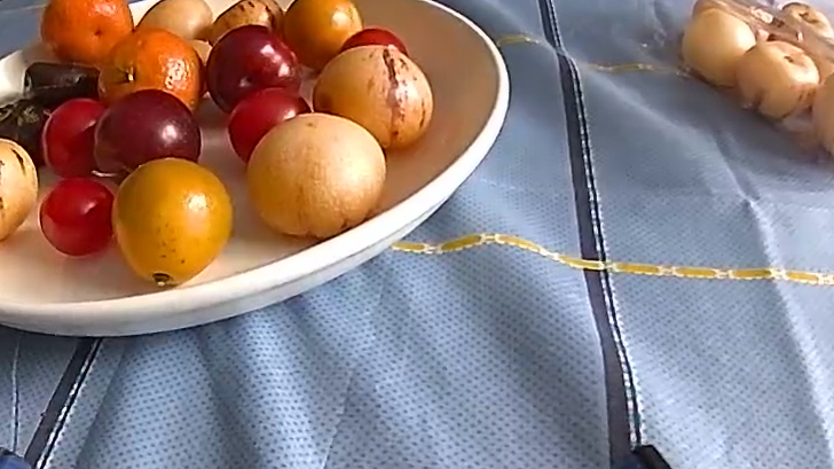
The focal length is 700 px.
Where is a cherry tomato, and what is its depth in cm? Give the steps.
Pixel: (78, 210)
Edges: (76, 178), (76, 256)
Apparent size = 256 - 178 = 78 px
Actual size: about 2.7 cm
Distance from the camera = focal length * actual size / apparent size = 700 * 2.7 / 78 = 24.2 cm
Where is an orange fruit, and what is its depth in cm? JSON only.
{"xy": [85, 18], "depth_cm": 31.7}
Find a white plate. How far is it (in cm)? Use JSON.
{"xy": [275, 276], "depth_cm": 17.7}
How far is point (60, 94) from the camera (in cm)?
30.0
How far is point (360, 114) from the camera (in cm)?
24.2
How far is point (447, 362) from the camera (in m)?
0.194
